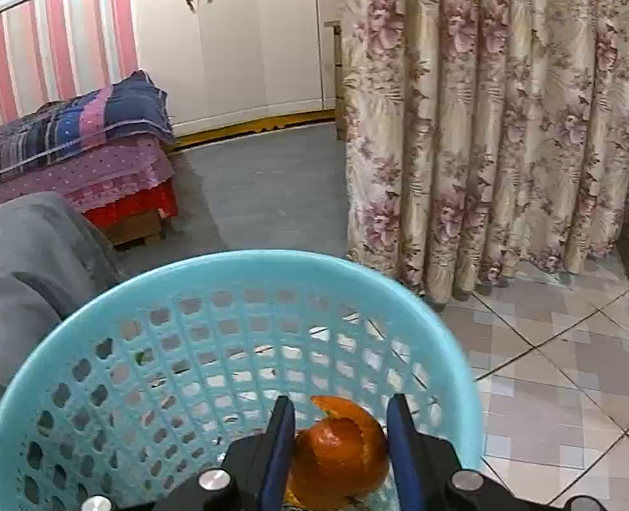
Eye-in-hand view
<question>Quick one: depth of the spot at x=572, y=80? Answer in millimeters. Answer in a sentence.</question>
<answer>By my estimate, the spot at x=572, y=80 is 716 mm from the camera.</answer>
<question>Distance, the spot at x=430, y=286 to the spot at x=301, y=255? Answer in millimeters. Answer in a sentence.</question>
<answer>The real-world distance between the spot at x=430, y=286 and the spot at x=301, y=255 is approximately 711 mm.</answer>
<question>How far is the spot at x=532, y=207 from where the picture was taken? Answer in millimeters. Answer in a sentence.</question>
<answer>In this image, the depth of the spot at x=532, y=207 is roughly 883 mm.</answer>
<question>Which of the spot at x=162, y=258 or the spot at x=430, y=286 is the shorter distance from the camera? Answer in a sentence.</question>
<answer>Between the spot at x=162, y=258 and the spot at x=430, y=286, the one that comes first in depth is the spot at x=430, y=286.</answer>
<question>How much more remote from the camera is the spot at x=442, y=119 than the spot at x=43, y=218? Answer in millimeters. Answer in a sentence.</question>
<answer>Subtracting the depth of the spot at x=43, y=218 from that of the spot at x=442, y=119 gives 292 mm.</answer>
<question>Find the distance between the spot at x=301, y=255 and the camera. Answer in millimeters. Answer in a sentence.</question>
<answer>The camera is separated from the spot at x=301, y=255 by 261 mm.</answer>
